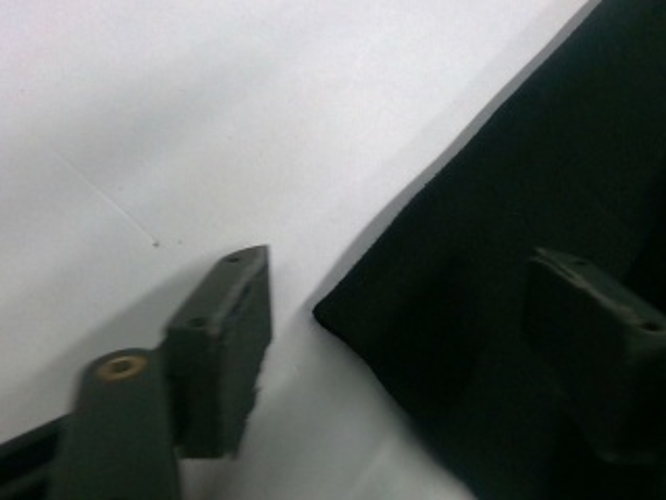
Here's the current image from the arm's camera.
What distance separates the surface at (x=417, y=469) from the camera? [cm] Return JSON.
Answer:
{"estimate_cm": 10.8}
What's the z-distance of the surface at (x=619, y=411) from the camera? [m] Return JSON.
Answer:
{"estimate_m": 0.066}
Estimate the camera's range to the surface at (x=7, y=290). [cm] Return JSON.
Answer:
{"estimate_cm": 10.0}
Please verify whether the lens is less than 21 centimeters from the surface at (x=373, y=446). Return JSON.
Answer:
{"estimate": true}
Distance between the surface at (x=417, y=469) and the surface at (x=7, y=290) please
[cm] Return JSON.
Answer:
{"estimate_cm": 10.1}
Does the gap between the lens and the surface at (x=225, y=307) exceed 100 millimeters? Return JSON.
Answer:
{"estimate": false}
